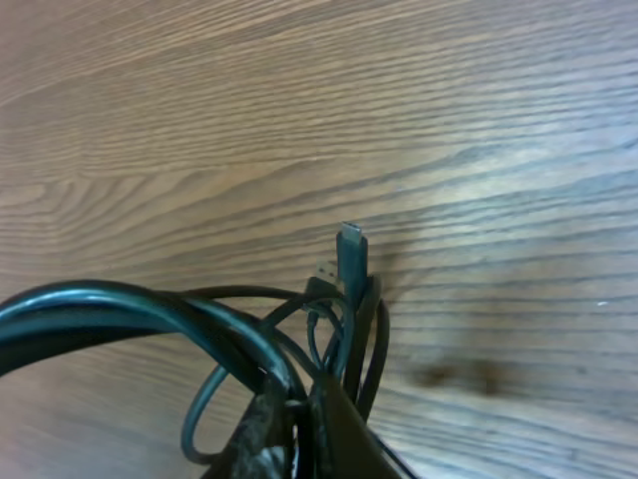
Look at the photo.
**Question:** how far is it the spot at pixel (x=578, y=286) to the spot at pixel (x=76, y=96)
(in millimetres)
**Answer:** 391 millimeters

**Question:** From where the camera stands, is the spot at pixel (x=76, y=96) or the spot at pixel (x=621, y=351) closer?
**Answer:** the spot at pixel (x=621, y=351)

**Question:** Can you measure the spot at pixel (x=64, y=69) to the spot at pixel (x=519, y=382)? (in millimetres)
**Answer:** 418 millimeters

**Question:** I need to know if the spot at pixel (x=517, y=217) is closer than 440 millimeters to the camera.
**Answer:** yes

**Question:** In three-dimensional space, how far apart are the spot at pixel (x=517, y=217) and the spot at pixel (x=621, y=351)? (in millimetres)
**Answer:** 71 millimeters

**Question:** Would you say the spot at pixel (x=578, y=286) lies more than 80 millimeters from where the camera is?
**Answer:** yes

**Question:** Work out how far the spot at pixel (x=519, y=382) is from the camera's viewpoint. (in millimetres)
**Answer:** 202 millimeters

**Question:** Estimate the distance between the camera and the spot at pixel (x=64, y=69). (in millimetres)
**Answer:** 371 millimeters

